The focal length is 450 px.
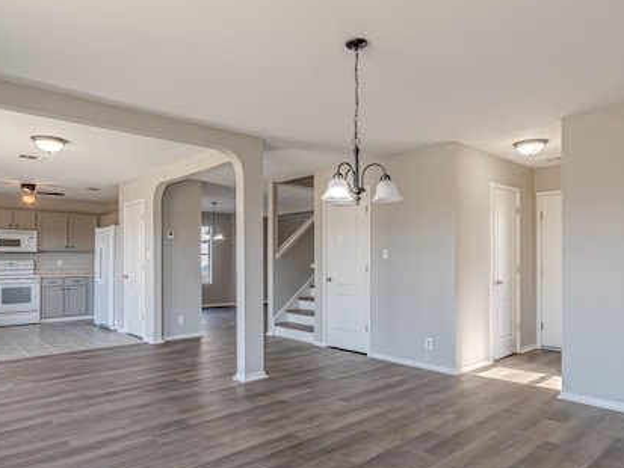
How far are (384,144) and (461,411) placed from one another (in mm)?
2851

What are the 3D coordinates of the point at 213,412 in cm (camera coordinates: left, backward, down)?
(81, -358, 147)

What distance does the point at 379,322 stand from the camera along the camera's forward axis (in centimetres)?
560

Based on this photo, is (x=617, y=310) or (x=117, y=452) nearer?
(x=117, y=452)

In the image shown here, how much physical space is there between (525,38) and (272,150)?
308 cm

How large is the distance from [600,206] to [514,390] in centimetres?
183

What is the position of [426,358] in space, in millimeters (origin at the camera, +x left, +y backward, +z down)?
(-1295, -5085, 1419)

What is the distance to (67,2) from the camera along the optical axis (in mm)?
2242

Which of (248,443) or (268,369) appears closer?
(248,443)

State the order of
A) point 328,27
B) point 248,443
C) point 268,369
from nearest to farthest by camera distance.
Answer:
point 328,27, point 248,443, point 268,369

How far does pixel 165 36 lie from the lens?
261cm

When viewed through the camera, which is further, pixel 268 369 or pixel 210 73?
pixel 268 369

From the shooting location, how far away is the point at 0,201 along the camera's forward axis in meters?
8.75

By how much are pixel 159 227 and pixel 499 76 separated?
5.01 meters

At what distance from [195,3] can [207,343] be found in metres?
5.15

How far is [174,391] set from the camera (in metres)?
4.13

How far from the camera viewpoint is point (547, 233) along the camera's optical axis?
616 cm

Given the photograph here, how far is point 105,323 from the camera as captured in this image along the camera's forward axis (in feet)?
26.3

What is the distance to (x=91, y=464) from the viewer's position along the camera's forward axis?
2.66m

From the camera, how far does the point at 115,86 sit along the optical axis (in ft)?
10.8

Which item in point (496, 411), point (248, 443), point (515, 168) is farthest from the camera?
point (515, 168)

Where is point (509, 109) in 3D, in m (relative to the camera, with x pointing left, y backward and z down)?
(-1.66, -3.92, -1.04)

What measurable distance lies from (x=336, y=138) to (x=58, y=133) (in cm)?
284
